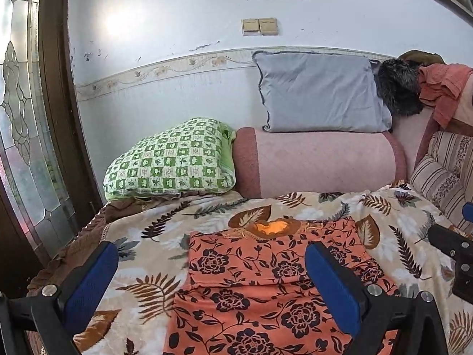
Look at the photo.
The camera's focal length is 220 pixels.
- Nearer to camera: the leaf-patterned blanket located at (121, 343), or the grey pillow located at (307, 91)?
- Going with the leaf-patterned blanket.
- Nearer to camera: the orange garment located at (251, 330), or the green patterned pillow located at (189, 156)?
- Going with the orange garment.
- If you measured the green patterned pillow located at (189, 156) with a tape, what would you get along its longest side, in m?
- Maybe 0.488 m.
